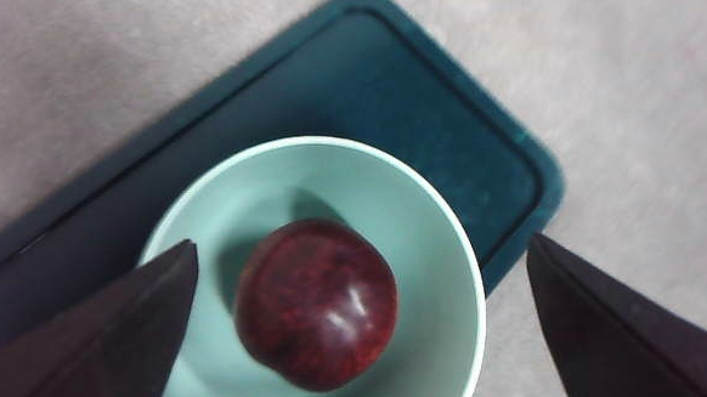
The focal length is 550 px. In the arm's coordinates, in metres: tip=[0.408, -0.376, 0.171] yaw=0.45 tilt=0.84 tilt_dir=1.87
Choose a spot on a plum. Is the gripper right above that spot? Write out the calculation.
Plum: pixel (316, 302)
Where the gripper would land: (331, 307)
Offset right in the image ≈ -0.005 m
Offset up in the image ≈ 0.002 m
Image right, in the arm's axes = (cos(yaw), sin(yaw)) = (cos(0.45), sin(0.45)) = (0.900, 0.435)
Image up, in the arm's axes = (-sin(yaw), cos(yaw)) = (-0.435, 0.900)
Move = offset right × image right + offset up × image up = -0.005 × (0.900, 0.435) + 0.002 × (-0.435, 0.900) = (-0.005, 0.000) m
Target = tip + move = (0.408, -0.376) + (-0.005, 0.000) = (0.403, -0.376) m
Length of the move = √((-0.005)² + 0.000²) = 0.005 m
Lined up (within 0.02 m)? 0.005 < 0.02, so yes
